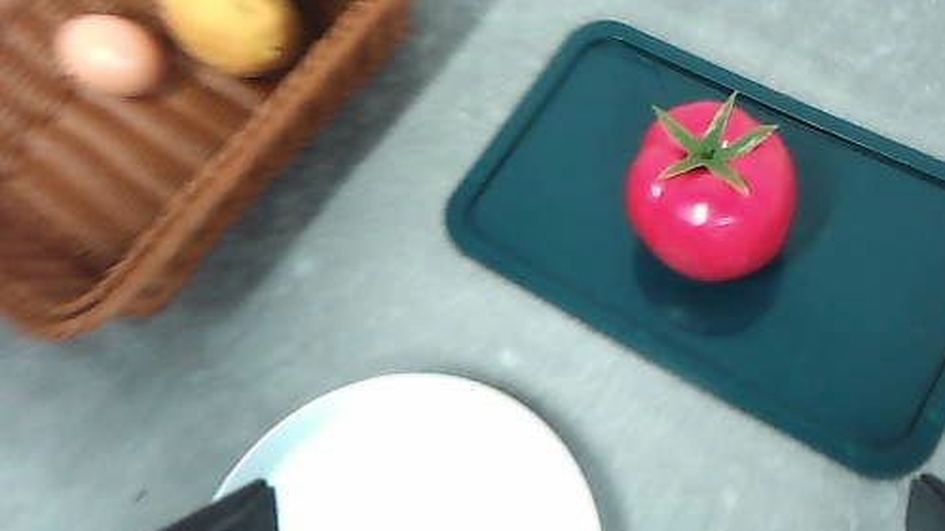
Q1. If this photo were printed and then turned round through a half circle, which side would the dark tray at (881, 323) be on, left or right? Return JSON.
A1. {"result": "left"}

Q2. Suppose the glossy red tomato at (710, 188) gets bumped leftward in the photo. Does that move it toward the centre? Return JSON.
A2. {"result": "yes"}

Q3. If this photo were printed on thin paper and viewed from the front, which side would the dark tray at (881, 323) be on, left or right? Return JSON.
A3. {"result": "right"}

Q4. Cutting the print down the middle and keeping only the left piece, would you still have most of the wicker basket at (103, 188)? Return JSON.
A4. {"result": "yes"}

